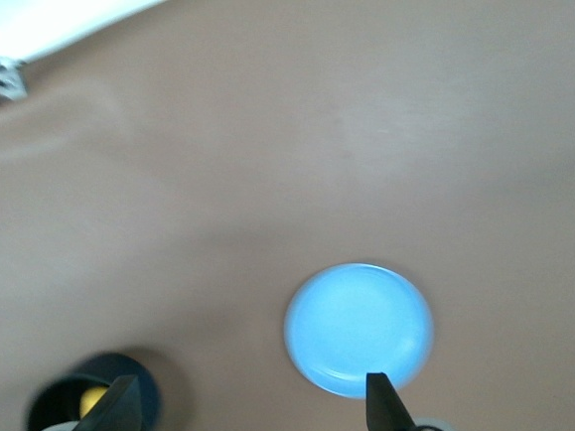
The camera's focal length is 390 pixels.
The along-axis distance from the fingertips to the blue plate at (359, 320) works out to 39.0cm.
Aligning the TCP with the blue plate requires a shift to the right.
